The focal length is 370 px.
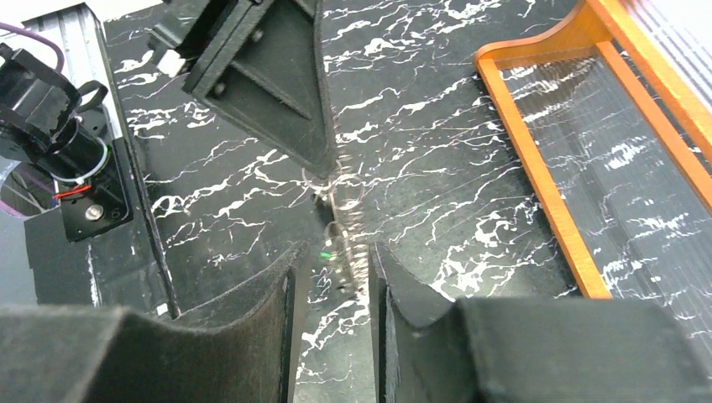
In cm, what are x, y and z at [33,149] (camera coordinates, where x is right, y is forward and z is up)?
(-31.5, 35.1, 5.5)

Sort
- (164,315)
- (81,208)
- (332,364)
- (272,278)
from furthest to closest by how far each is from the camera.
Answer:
(81,208) → (164,315) → (332,364) → (272,278)

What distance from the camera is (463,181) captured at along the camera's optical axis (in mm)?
420

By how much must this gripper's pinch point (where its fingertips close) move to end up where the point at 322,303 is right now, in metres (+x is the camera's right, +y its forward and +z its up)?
(-0.026, 0.213, -0.080)

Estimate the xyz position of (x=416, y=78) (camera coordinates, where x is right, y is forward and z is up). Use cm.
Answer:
(8.2, 49.4, 17.2)

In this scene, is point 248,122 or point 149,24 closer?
point 248,122

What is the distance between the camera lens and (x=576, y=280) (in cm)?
35.0

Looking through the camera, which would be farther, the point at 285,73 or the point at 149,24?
the point at 149,24

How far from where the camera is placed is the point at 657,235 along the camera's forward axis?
38.3 centimetres

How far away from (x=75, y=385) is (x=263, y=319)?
51 millimetres

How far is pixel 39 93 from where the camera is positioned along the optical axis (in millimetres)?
334

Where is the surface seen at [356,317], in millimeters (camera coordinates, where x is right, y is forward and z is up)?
(0, 355, -110)

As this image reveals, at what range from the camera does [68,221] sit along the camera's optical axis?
1.335ft

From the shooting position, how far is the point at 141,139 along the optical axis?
0.46 m

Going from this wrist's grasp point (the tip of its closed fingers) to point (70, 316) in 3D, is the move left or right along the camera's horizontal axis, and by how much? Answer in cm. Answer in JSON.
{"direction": "left", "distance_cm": 1.8}

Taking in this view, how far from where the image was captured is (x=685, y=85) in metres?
0.27

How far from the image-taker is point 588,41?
481mm

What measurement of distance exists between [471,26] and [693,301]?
1.430ft

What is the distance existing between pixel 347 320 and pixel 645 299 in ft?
0.96

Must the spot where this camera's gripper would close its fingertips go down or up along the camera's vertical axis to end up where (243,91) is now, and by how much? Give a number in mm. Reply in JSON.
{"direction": "up", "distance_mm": 72}

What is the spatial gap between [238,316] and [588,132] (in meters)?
0.50

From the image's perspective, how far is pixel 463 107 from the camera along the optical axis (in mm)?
469

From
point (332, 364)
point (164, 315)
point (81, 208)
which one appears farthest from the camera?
point (81, 208)

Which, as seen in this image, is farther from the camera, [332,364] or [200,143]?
[200,143]

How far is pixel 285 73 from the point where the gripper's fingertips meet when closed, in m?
0.09

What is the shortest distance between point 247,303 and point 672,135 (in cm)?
52.4

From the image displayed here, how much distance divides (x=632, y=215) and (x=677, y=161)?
0.08 meters
